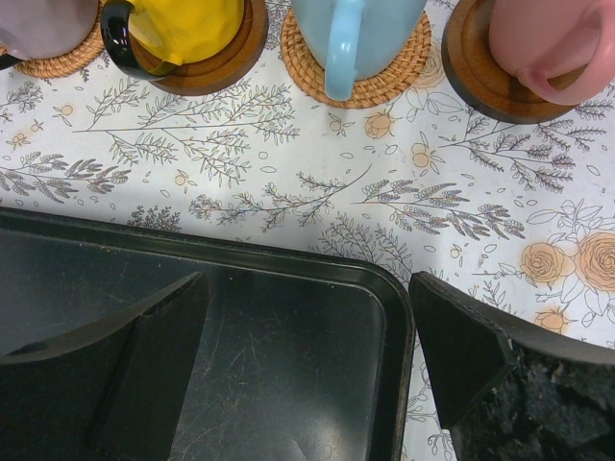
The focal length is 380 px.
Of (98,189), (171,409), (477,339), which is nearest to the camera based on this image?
(477,339)

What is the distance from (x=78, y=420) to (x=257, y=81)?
0.827 feet

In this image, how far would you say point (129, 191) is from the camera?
0.269 m

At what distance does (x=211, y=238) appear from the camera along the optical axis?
23.8cm

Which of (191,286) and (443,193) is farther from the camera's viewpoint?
(443,193)

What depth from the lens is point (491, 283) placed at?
9.62 inches

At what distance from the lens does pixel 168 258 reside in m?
0.259

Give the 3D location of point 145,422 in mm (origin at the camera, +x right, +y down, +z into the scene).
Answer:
(-42, 48, 95)

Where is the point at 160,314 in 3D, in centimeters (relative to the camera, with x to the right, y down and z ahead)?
(-4.2, 2.2, 10.4)

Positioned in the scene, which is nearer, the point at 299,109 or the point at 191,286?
the point at 191,286

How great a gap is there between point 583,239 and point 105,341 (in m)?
0.277

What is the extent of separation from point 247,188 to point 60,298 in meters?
0.152

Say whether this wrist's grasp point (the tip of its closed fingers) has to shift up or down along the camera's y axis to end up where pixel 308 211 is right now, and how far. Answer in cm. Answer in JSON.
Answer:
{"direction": "up", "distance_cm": 3.4}

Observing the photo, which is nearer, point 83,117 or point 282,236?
point 282,236

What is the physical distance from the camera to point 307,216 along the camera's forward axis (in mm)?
258

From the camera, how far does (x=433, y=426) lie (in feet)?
0.773

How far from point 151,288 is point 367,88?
20.4cm

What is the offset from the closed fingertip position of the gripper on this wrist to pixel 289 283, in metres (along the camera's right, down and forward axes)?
(-0.013, 0.014, 0.103)

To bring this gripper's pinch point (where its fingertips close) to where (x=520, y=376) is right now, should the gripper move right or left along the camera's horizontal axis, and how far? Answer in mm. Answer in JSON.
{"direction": "right", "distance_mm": 41}

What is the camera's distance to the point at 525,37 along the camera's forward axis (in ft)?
0.696

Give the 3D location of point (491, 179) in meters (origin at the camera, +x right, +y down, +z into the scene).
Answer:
(0.122, -0.038, 0.253)

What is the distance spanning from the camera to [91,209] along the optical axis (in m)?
0.270

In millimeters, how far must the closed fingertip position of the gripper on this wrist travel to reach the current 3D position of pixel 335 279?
101

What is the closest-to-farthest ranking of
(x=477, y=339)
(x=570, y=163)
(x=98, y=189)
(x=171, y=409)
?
(x=477, y=339)
(x=171, y=409)
(x=570, y=163)
(x=98, y=189)

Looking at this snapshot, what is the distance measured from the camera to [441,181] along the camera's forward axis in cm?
25.5

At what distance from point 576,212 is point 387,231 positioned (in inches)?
4.92

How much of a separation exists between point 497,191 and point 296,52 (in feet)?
0.560
